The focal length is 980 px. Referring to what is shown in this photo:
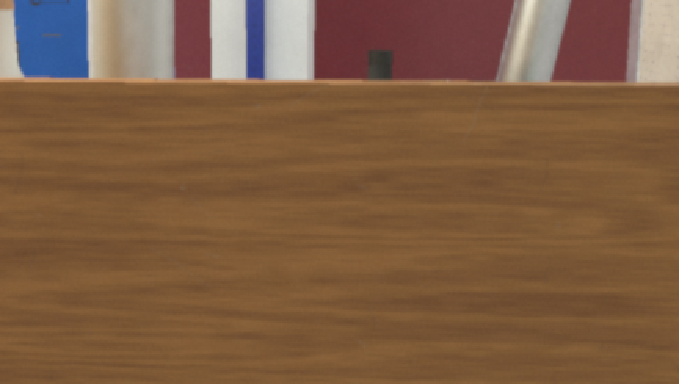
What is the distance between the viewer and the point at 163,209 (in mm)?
507

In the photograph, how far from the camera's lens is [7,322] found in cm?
52.0

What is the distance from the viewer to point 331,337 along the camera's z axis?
52.1 cm

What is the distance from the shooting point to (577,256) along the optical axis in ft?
1.677

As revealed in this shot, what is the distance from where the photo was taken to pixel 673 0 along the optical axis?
5.375 feet

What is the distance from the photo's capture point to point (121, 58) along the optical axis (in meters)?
0.745

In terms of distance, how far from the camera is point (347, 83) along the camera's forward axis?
49.4 centimetres

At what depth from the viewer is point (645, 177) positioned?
0.503 metres
